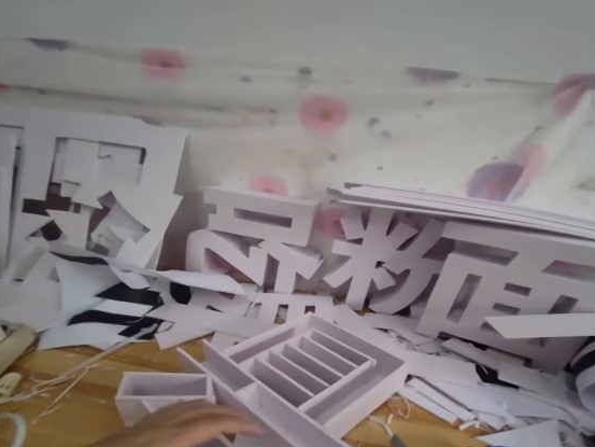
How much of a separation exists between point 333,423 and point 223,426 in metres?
0.126

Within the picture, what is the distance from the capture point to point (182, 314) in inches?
22.35

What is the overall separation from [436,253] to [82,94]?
2.284ft

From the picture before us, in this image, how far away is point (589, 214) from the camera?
531mm

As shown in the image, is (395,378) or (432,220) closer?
(395,378)

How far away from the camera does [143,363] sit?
0.440 meters

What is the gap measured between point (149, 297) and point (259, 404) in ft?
1.114

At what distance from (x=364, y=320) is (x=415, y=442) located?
0.904ft

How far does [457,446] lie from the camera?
0.302 metres

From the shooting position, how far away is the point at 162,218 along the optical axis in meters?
0.623

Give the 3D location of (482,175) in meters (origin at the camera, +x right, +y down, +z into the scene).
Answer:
(0.298, -0.098, 0.564)

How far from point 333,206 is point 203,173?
0.852 feet

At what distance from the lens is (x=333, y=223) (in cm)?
65.6

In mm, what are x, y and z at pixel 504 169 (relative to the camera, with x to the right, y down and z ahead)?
(323, -109, 547)

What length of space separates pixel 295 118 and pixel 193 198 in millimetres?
278

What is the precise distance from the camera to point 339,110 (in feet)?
1.940

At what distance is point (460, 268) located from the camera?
47.8cm

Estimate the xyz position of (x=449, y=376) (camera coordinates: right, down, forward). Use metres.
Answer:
(0.213, 0.279, 0.413)

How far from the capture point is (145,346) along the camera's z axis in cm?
47.8
